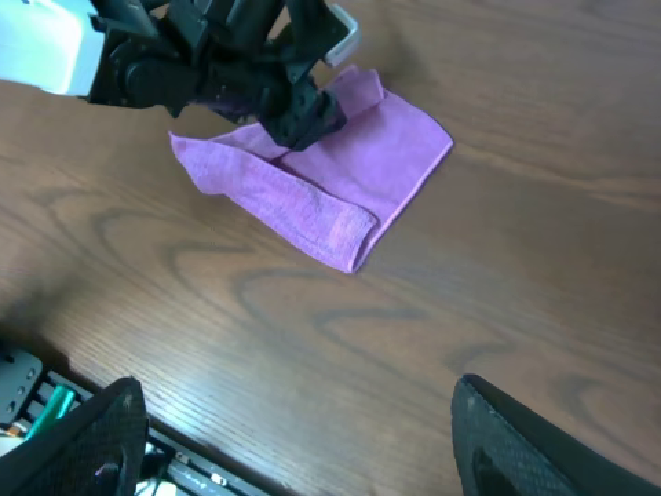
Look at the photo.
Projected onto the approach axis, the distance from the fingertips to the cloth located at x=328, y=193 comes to 16.3 inches.
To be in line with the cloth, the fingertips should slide 1.5 inches to the right.
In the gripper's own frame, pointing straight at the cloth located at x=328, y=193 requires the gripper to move down.
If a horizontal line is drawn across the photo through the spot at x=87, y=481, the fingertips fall above it.
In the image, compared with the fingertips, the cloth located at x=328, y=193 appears higher.
